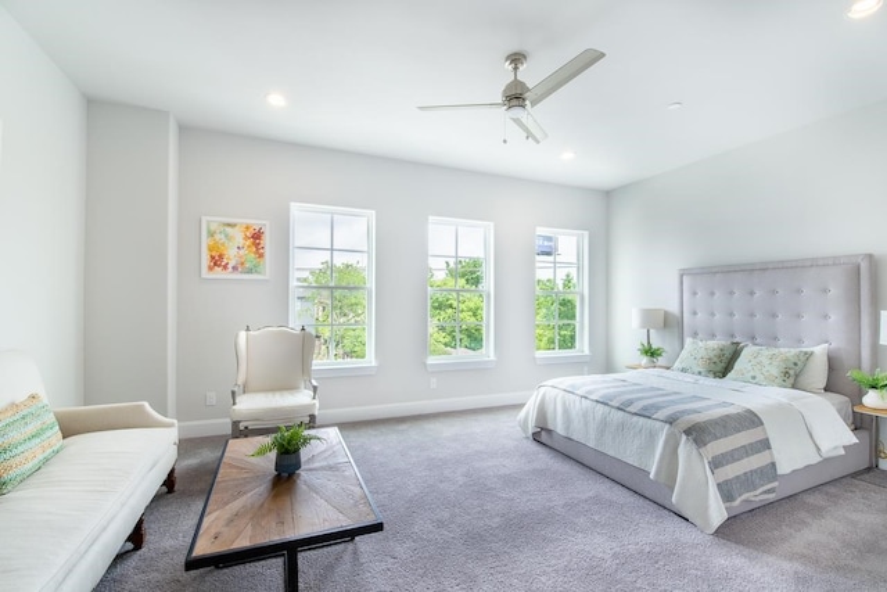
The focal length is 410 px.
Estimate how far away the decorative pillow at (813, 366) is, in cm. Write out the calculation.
Edges: (822, 343), (812, 392)
Actual size ≈ 39.9 cm
Size in pixels = √((822 − 812)² + (392 − 343)²) = 50 px
Distance from the camera = focal length × actual size / size in pixels = 410 × 39.9 / 50 = 327.2 cm
